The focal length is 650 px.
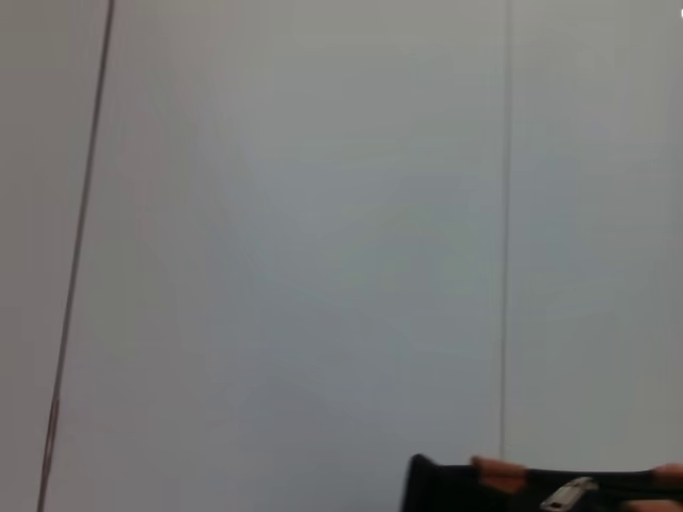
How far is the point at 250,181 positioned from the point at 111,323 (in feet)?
0.51

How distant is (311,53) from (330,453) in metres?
0.33

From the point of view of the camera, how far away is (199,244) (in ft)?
1.72

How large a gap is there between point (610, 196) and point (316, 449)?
1.623 ft

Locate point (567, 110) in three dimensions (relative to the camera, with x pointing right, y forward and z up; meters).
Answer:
(0.264, 0.744, 0.169)

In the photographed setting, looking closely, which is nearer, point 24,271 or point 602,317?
point 24,271

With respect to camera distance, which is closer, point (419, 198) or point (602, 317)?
point (419, 198)

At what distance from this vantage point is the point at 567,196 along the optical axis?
72.9 cm

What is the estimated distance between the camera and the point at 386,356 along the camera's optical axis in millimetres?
546

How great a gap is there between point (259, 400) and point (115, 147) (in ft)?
0.74

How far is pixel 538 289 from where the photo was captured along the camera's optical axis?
0.68 m

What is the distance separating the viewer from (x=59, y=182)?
0.50m

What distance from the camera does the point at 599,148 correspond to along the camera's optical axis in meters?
0.78

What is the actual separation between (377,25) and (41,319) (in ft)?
1.21

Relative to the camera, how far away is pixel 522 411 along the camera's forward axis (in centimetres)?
64.4

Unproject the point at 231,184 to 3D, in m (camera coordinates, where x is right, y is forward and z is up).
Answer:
(-0.085, 0.534, 0.062)

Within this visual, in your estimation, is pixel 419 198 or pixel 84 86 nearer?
pixel 84 86

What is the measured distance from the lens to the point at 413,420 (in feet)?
1.83

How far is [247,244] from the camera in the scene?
1.746 ft

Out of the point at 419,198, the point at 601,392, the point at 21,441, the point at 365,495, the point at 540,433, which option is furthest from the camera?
the point at 601,392

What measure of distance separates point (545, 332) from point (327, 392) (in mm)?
283

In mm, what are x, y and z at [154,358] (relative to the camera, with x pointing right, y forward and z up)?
(-138, 501, -77)

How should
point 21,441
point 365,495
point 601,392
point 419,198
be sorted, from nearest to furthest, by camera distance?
point 21,441 < point 365,495 < point 419,198 < point 601,392
